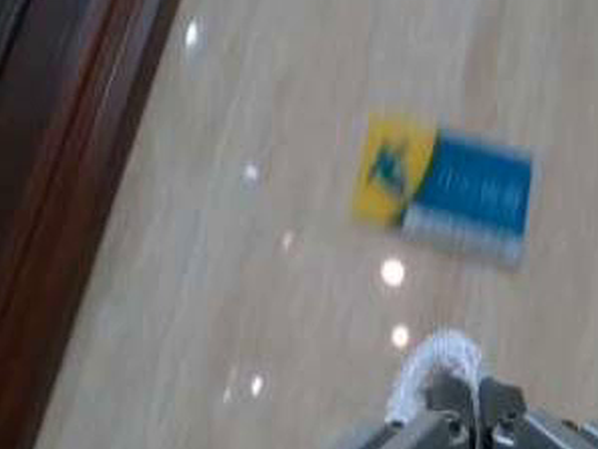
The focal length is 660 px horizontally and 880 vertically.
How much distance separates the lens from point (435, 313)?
39.9cm

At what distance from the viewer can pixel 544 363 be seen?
381mm

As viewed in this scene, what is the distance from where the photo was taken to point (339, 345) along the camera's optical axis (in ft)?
1.33

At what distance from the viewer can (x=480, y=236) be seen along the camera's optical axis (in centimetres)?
40.0

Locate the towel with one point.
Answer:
[429,369]

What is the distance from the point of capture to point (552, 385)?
0.38 metres

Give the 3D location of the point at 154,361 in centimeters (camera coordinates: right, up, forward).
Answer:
(-8.2, -6.0, 42.0)

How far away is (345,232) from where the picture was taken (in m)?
0.42

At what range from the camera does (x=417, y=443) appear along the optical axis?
0.516 ft

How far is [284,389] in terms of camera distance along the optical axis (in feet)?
1.33

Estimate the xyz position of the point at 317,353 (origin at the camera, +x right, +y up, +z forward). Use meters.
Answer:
(0.013, -0.058, 0.406)
